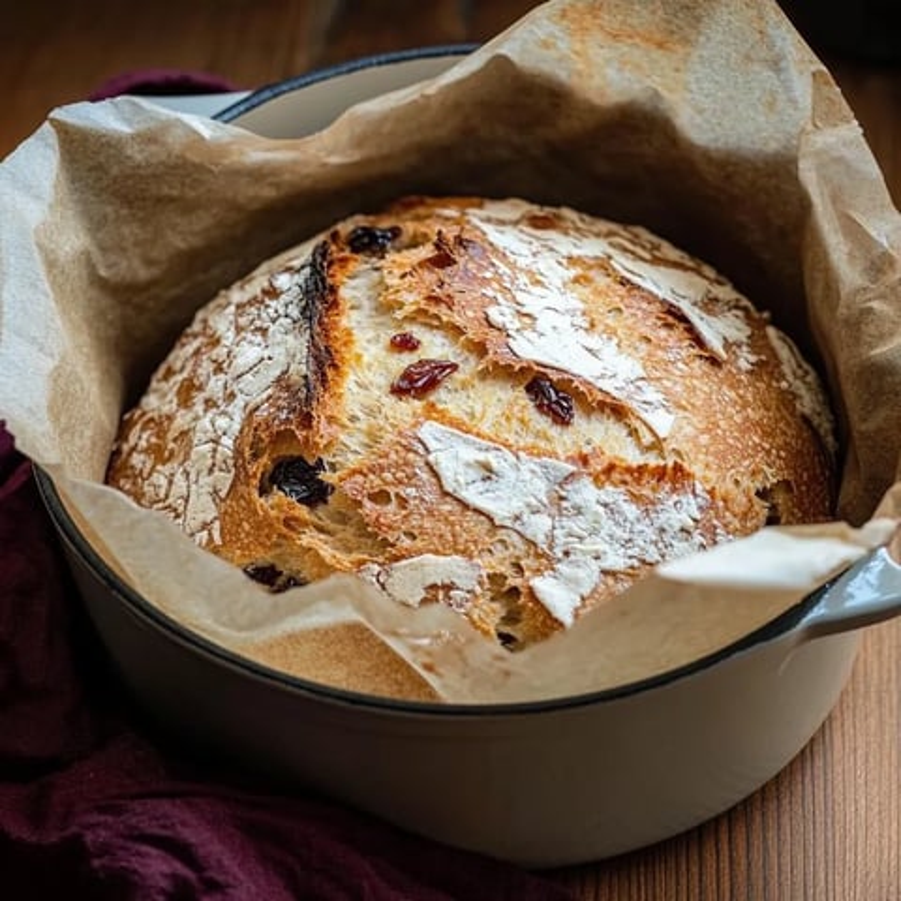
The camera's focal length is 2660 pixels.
Longest visible extent of the round bread loaf?
a: 22cm b: 11cm
a
Say how far the pot rim at pixel [383, 701] is from the round bread loaf at pixel [479, 412].
a: 12cm b: 6cm
a
What's the depth to the round bread loaf?
a: 52cm b: 81cm
b
